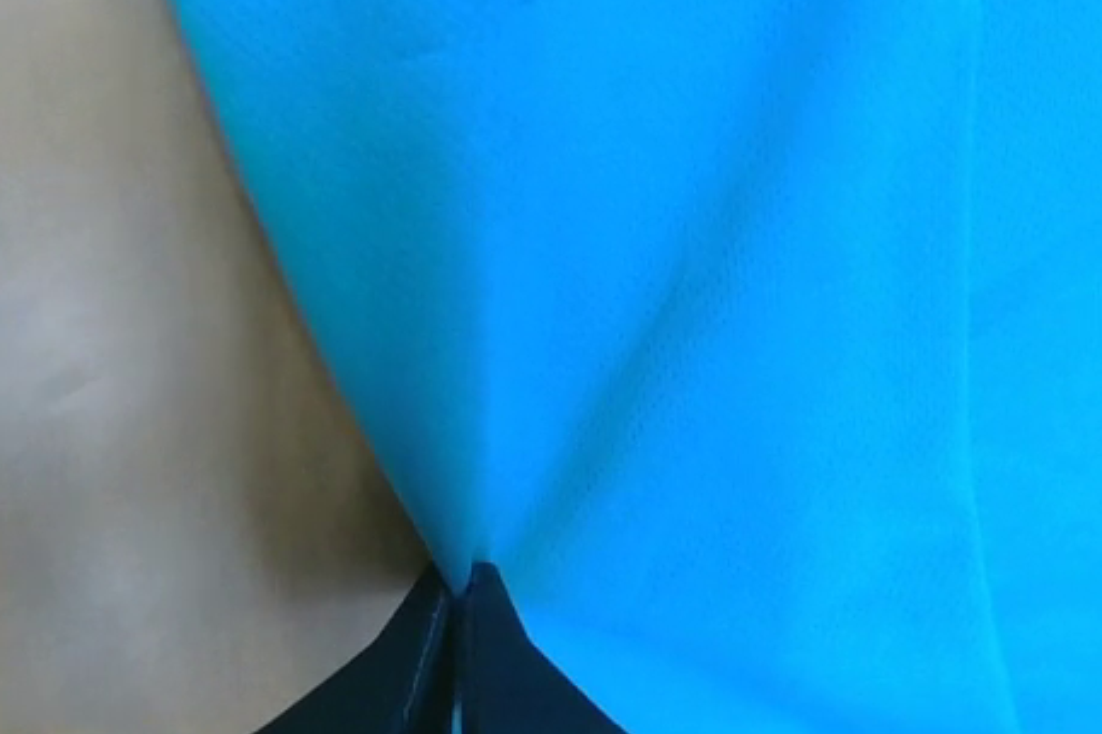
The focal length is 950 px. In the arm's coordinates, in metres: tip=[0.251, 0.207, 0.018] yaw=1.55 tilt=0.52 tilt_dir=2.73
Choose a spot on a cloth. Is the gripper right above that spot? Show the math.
Cloth: pixel (772, 247)
Where the gripper would land: (452, 567)
Error right in the image ≈ 0.048 m
Error up in the image ≈ 0.050 m
Image right, in the arm's axes = (cos(yaw), sin(yaw)) = (cos(1.55), sin(1.55)) = (0.021, 1.000)
Image up, in the arm's axes = (-sin(yaw), cos(yaw)) = (-1.000, 0.021)
Move = error right × image right + error up × image up = 0.048 × (0.021, 1.000) + 0.050 × (-1.000, 0.021) = (-0.049, 0.049) m
New position = tip + move = (0.251, 0.207) + (-0.049, 0.049) = (0.202, 0.256) m
Length of the move = √((-0.049)² + 0.049²) = 0.069 m
Lined up (within 0.02 m)? 0.069 ≥ 0.02, so no
